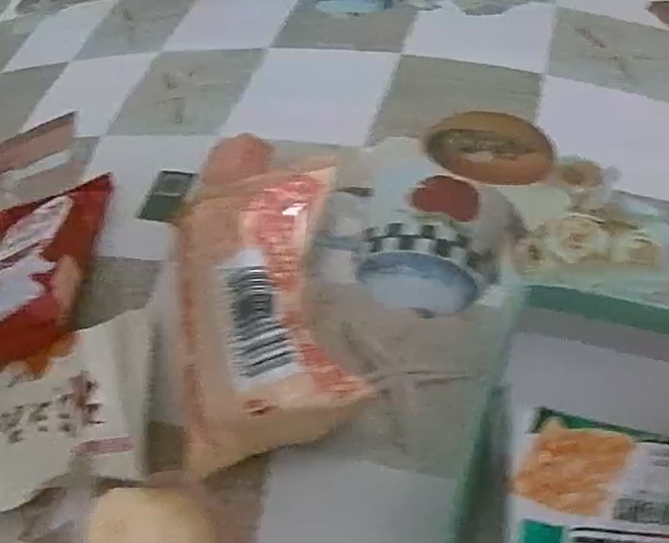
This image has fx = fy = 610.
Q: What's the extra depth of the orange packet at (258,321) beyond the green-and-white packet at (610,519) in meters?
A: 0.035 m
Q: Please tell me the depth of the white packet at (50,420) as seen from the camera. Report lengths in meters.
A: 0.191 m
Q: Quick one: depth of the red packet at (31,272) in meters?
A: 0.198 m
